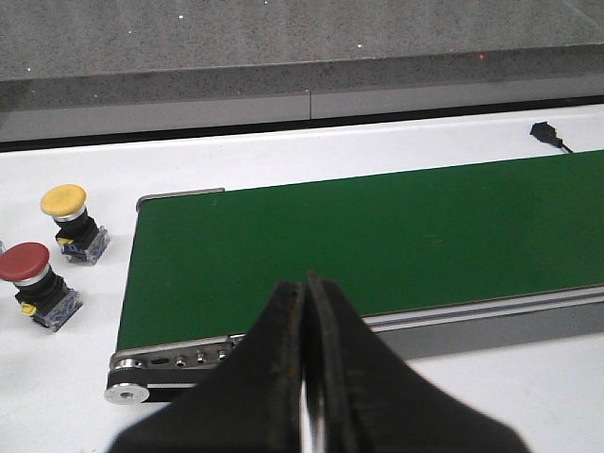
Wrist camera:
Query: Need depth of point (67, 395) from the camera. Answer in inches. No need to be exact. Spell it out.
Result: fourteen inches
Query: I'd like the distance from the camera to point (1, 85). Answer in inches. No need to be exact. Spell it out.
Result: twenty-one inches
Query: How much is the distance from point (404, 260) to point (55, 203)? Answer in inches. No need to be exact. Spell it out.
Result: twelve inches
